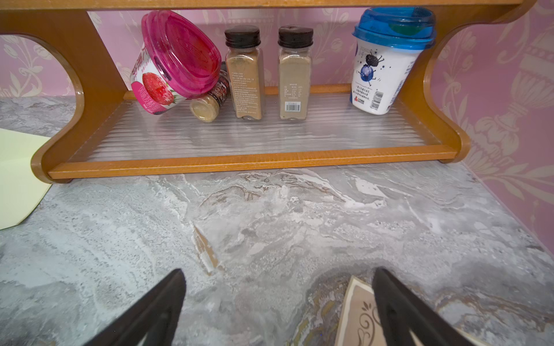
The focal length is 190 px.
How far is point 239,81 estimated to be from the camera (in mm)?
251

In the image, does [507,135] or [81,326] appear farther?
[507,135]

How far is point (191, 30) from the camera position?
24.4 cm

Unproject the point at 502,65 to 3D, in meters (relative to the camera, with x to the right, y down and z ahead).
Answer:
(0.307, -0.133, 0.264)

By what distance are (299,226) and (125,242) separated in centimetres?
17.0

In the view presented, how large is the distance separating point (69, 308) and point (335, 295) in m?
0.210

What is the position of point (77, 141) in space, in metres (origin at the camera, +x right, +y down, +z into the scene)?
(-0.255, -0.033, 0.247)

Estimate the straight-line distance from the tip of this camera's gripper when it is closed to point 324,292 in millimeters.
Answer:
86

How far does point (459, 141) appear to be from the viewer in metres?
0.229

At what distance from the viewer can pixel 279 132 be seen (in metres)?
0.281

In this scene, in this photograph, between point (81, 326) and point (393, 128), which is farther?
point (393, 128)

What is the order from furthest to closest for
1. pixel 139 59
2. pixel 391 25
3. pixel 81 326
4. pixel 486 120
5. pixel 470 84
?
pixel 470 84, pixel 486 120, pixel 139 59, pixel 391 25, pixel 81 326

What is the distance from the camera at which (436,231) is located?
19.5 cm

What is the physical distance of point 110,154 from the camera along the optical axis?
25.2 centimetres

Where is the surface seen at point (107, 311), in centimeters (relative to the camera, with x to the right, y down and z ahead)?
(-13.2, 10.3, 15.1)

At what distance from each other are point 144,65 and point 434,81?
0.482 m

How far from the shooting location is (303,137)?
27.3 centimetres

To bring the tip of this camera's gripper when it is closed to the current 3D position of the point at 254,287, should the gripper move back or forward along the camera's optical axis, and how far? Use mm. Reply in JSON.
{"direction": "forward", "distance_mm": 67}

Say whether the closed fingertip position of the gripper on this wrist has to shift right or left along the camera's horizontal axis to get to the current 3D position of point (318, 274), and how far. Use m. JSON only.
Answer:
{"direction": "right", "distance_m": 0.035}

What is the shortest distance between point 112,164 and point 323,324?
262mm

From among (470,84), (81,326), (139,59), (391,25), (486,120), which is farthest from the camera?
(470,84)

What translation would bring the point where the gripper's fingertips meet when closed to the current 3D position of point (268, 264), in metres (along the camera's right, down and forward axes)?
(-0.008, 0.028, 0.078)

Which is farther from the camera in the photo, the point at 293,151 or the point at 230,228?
the point at 293,151

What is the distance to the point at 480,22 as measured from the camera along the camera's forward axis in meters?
0.196

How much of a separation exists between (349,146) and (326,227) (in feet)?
0.378

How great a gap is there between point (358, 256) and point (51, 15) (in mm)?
409

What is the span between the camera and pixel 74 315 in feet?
0.489
